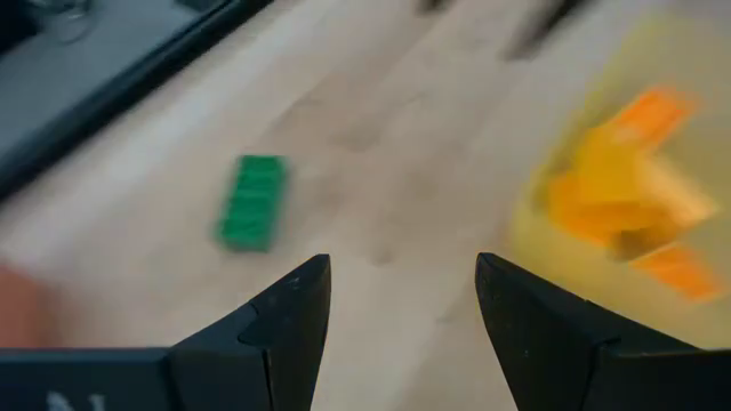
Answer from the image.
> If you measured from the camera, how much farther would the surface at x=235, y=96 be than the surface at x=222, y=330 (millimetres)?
243mm.
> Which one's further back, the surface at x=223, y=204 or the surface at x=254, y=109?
The surface at x=254, y=109.
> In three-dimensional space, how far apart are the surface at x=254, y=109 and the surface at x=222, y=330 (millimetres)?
265mm.
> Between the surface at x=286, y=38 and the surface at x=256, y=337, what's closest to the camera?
The surface at x=256, y=337.
